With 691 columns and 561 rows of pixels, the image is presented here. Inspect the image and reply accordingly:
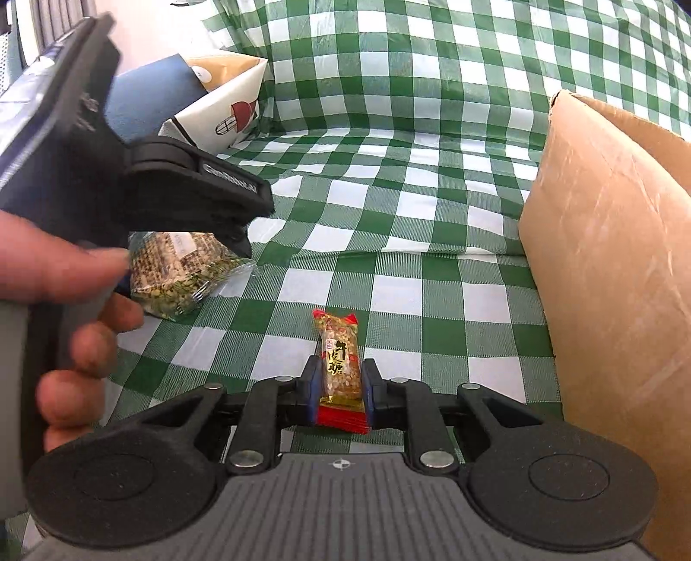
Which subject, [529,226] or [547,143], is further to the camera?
[529,226]

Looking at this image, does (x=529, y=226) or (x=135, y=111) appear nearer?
(x=529, y=226)

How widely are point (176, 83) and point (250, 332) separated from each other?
31.9cm

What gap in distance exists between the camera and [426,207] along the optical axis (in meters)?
0.282

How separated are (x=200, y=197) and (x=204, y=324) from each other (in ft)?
0.311

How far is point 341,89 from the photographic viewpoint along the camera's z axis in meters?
0.376

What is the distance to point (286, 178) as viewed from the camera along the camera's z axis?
323 millimetres

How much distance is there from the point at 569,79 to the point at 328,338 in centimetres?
49.7

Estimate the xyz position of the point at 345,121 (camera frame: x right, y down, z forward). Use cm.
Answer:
(0.7, -24.1, 42.1)

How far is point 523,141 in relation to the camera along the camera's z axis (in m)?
0.360

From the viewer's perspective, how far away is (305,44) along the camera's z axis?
33.3 centimetres

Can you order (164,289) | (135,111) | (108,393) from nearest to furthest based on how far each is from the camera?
(108,393), (164,289), (135,111)

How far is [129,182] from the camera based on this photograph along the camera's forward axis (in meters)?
0.120

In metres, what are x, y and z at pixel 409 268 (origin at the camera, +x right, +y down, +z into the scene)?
(0.051, -0.015, 0.238)

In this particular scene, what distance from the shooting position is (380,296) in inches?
8.77

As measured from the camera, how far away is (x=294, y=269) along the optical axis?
0.244 meters

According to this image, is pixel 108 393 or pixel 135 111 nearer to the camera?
pixel 108 393

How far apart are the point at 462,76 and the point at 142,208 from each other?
39.4 cm

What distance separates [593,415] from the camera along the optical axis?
0.107 meters

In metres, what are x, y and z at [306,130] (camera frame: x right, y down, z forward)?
(-0.051, -0.234, 0.437)

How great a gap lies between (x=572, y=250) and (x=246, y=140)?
0.422 metres

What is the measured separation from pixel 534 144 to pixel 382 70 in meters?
0.230

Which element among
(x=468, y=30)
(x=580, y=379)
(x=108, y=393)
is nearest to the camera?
(x=580, y=379)
